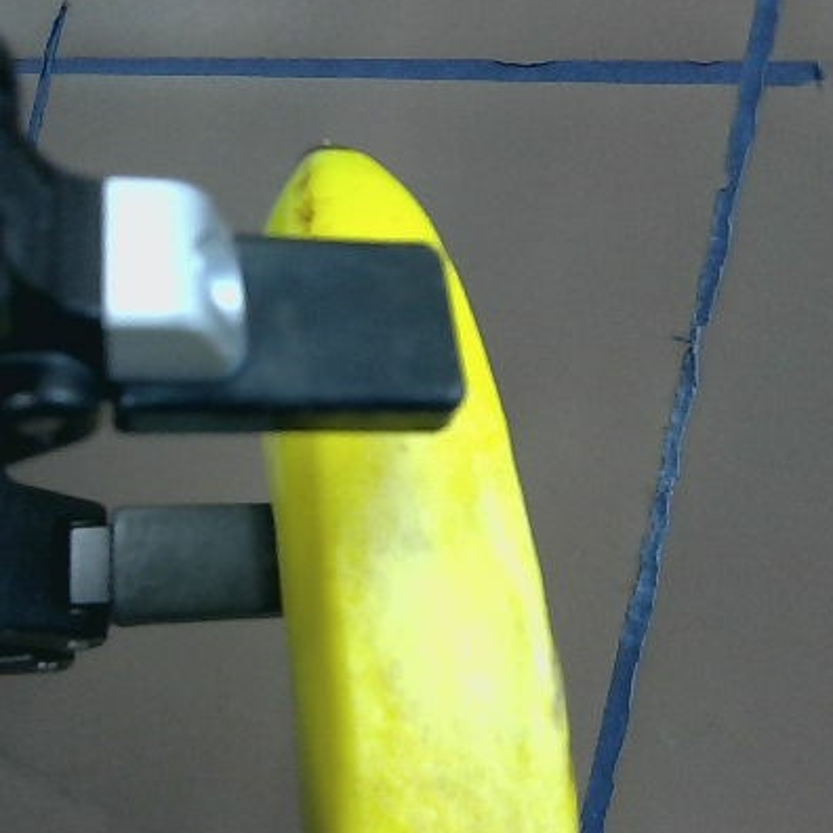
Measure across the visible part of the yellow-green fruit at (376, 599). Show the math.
Actual span ≈ 3.7 cm
Edge pixels: (284, 608), (541, 584)
Span in the image = √((541 - 284)² + (608 - 584)²) = 258 px
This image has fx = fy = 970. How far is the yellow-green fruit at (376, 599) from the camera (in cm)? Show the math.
Depth = focal length × actual span / span in the image = 970 × 3.7 / 258 = 13.9 cm
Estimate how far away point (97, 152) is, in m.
0.556
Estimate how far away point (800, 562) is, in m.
0.362
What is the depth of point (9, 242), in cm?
10.0
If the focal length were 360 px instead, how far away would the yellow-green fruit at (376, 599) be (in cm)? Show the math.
Depth = focal length × actual span / span in the image = 360 × 3.7 / 258 = 5.2 cm
